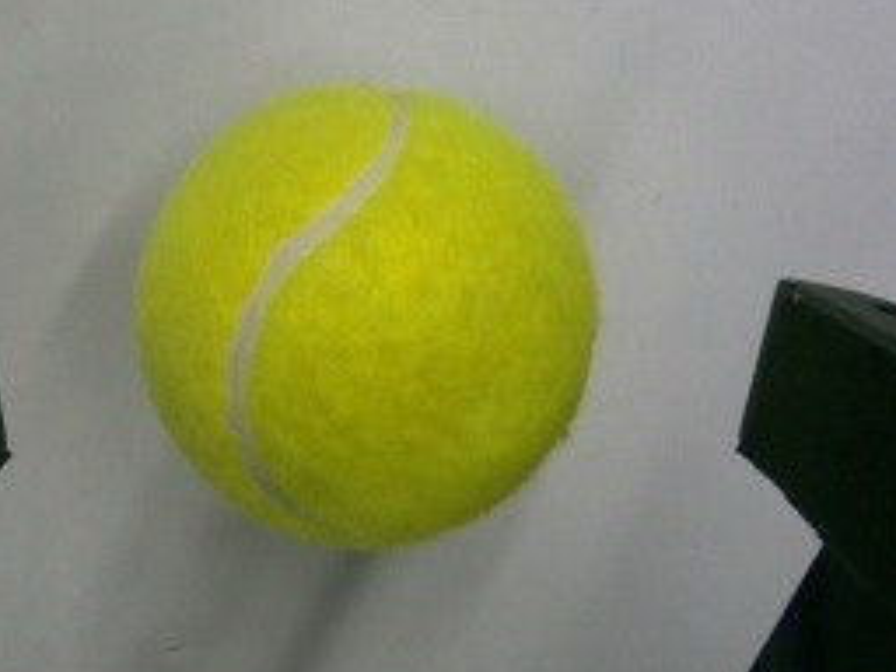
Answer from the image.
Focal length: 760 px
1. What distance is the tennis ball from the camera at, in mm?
about 84 mm
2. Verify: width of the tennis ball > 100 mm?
no
